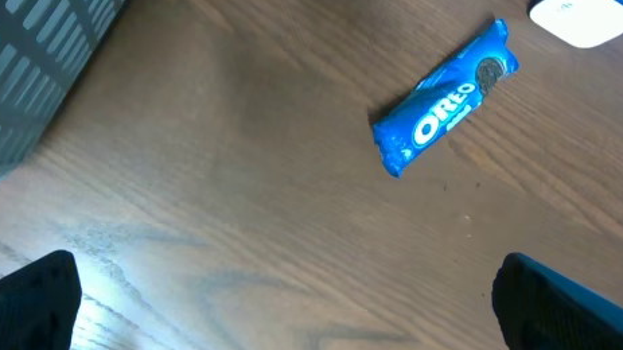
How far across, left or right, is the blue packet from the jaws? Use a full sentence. The left-right offset of the blue packet with respect to the end effector is 16.0 cm right.
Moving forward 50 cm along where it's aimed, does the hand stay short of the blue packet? No.
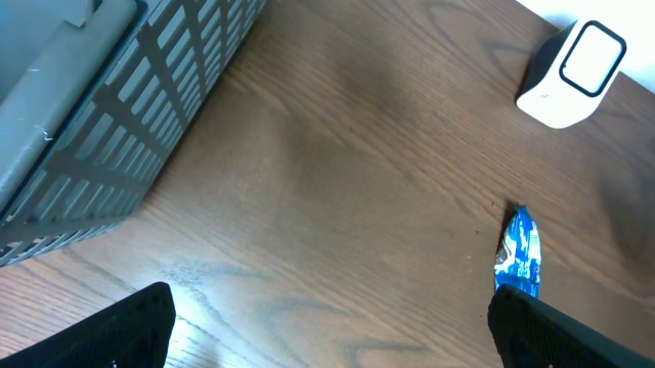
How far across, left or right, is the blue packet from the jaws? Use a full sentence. The left-right offset of the blue packet with respect to the end effector is 25.2 cm right.
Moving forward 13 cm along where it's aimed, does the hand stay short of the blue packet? Yes.
